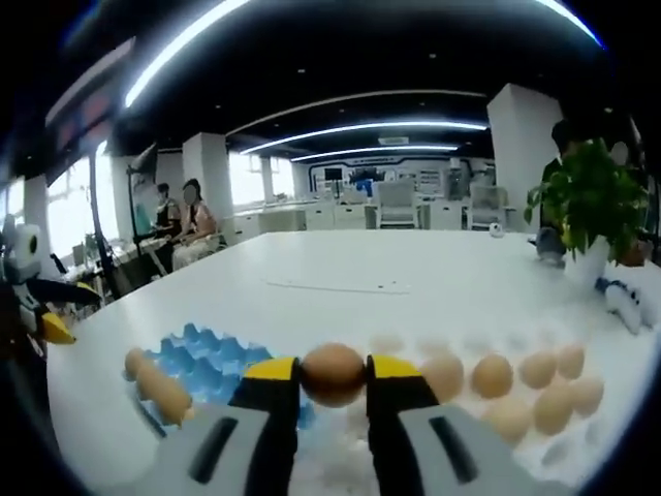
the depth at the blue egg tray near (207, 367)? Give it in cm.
18.0 cm.
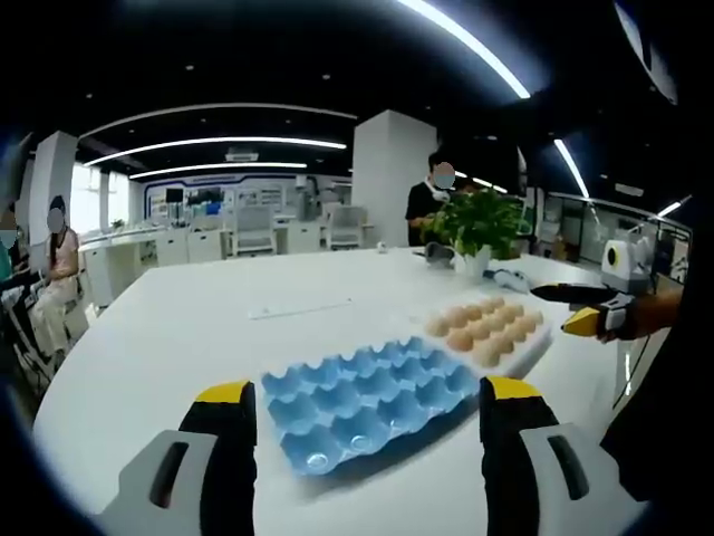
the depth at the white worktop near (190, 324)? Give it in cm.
37.8 cm.
